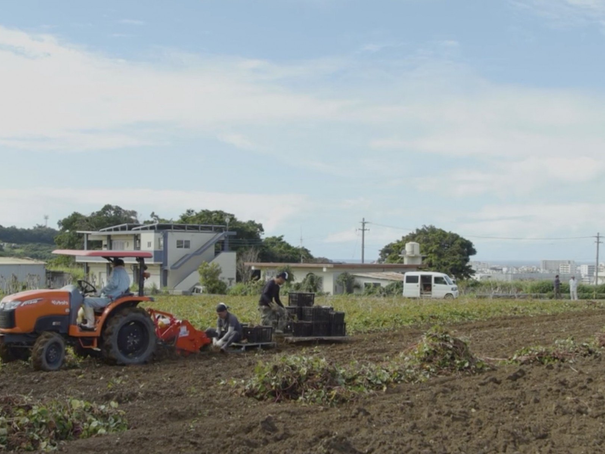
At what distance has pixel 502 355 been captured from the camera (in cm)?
1257

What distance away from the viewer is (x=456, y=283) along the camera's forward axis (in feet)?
156

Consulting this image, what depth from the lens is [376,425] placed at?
715 centimetres

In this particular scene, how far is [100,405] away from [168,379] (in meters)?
2.21

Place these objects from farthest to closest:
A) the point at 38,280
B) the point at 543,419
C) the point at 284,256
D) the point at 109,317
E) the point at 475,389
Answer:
the point at 284,256 → the point at 38,280 → the point at 109,317 → the point at 475,389 → the point at 543,419

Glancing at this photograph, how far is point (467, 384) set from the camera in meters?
9.27

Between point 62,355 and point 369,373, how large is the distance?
462cm

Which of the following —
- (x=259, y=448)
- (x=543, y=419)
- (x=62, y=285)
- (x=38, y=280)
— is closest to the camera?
(x=259, y=448)

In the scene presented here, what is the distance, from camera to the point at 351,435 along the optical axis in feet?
22.2

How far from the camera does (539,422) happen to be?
292 inches

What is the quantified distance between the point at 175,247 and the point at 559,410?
48.1 metres

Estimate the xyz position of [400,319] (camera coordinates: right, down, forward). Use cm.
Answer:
(270, 253, 2001)

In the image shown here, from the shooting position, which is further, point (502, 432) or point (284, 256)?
point (284, 256)

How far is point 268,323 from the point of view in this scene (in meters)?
14.3

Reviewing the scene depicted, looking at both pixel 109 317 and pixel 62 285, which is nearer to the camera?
pixel 109 317

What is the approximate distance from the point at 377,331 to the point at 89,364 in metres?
8.15

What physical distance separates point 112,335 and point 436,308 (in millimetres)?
14766

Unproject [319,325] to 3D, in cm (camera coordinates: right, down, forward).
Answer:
(33, 192, 1422)

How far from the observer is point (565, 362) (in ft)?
35.9

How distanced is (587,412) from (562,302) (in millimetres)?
23485

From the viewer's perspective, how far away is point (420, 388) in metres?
9.19

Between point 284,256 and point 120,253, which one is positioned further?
point 284,256

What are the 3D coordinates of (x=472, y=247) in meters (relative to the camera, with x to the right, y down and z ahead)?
(13.33, 1.65, 57.06)
